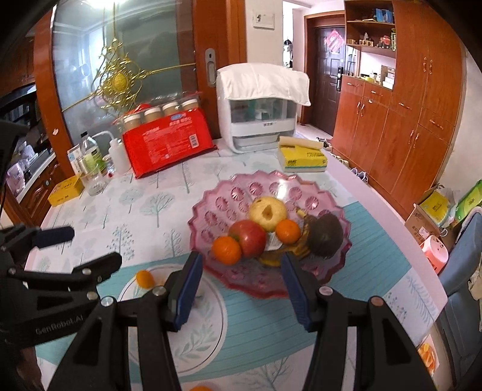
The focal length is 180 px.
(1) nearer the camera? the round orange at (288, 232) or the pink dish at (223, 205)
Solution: the round orange
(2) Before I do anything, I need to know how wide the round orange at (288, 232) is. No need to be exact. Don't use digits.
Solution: forty-one millimetres
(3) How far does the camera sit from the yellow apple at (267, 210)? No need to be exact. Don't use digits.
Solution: three hundred thirty-four millimetres
